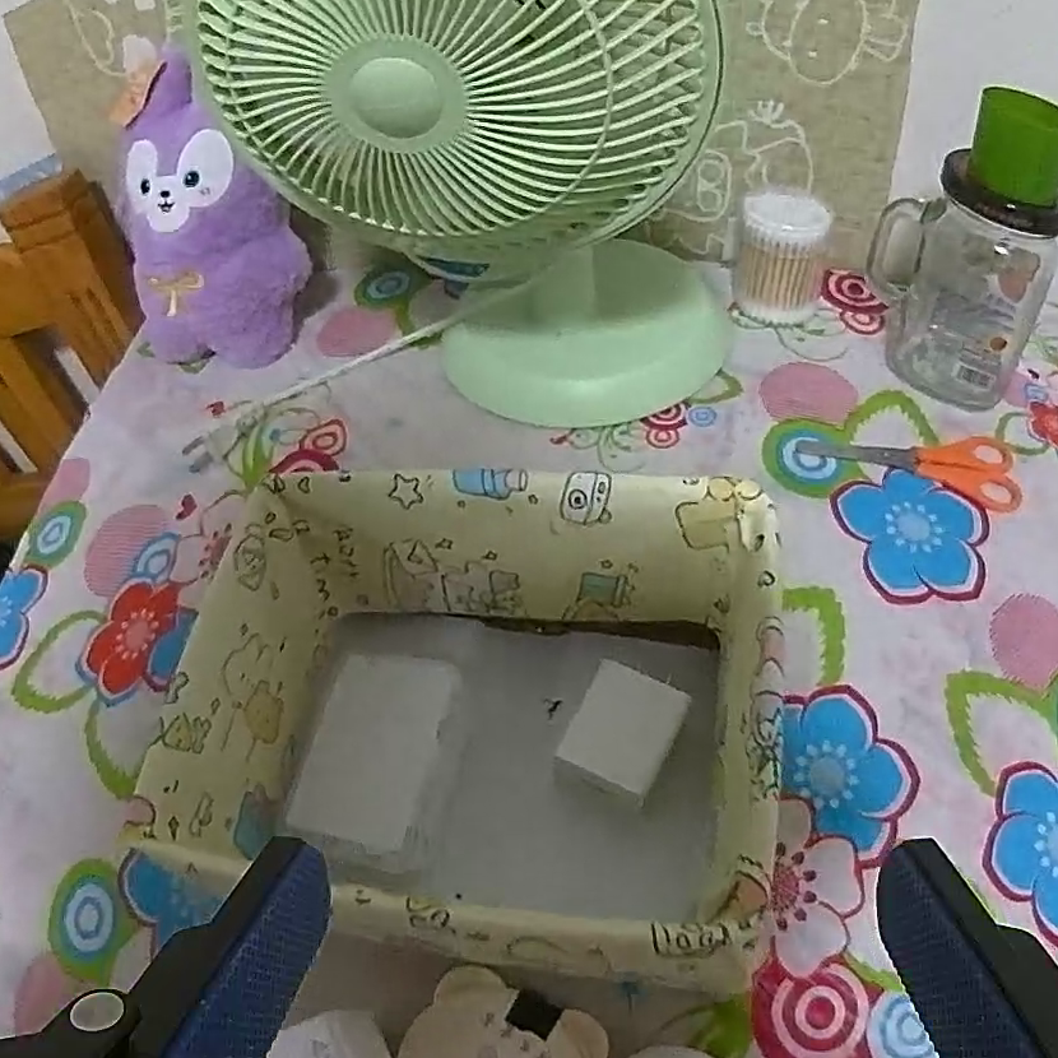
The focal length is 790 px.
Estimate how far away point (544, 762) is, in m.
0.313
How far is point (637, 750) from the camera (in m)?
0.287
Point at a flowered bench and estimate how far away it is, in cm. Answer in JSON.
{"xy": [1052, 685], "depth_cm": 32.5}
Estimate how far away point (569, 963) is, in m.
0.208
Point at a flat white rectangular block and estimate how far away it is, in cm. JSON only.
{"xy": [379, 753], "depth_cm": 28.3}
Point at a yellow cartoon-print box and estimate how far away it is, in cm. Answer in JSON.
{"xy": [468, 919], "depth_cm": 19.5}
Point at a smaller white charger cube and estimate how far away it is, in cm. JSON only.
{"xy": [620, 741], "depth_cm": 28.9}
